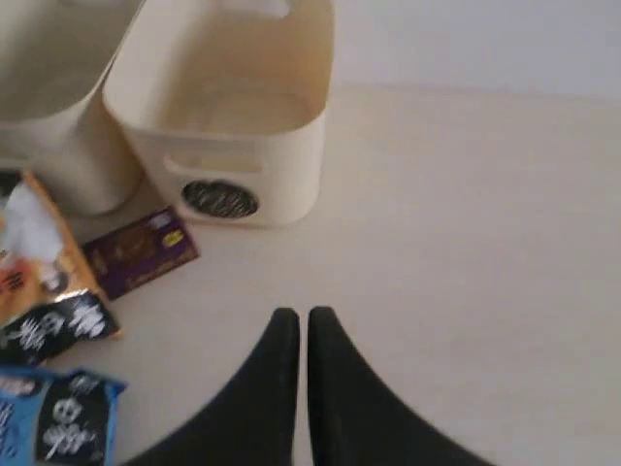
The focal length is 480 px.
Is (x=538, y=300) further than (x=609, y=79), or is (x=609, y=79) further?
(x=609, y=79)

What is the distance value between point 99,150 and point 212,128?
156 millimetres

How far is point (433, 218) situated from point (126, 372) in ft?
1.018

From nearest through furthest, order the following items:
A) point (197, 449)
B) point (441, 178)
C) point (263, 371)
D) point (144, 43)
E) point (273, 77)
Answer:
1. point (197, 449)
2. point (263, 371)
3. point (144, 43)
4. point (441, 178)
5. point (273, 77)

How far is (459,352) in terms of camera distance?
1.307 feet

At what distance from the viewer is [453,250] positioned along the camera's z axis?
0.456 m

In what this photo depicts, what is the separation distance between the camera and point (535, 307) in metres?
0.423

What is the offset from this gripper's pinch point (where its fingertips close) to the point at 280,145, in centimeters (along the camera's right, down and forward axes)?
(-2.0, -8.2, 23.5)

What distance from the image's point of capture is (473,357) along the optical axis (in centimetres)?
39.6

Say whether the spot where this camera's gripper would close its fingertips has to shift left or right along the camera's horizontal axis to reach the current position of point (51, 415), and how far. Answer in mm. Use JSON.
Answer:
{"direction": "left", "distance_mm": 173}

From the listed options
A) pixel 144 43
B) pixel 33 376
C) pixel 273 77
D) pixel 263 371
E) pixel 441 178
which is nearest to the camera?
pixel 263 371

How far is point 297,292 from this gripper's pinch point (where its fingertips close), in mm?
312

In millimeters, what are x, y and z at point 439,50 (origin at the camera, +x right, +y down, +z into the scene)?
(149, -185, 551)

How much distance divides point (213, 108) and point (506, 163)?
337 mm

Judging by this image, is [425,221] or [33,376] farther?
[425,221]

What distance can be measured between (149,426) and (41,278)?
13.8 cm

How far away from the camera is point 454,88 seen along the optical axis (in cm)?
59.5

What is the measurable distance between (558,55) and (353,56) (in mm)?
227

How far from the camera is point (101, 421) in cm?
33.4

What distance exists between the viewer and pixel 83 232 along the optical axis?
0.463m

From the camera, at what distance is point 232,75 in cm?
59.1

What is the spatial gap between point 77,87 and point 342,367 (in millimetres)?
588

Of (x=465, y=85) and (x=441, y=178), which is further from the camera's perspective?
(x=465, y=85)

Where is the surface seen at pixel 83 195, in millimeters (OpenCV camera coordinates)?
(-210, -16, 450)

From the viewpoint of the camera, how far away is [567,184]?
50.7 centimetres

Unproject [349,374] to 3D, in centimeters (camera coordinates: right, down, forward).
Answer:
(0.7, 2.8, 8.4)

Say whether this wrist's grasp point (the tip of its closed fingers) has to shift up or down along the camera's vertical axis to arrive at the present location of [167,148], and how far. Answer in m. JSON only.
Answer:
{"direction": "up", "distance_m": 0.082}
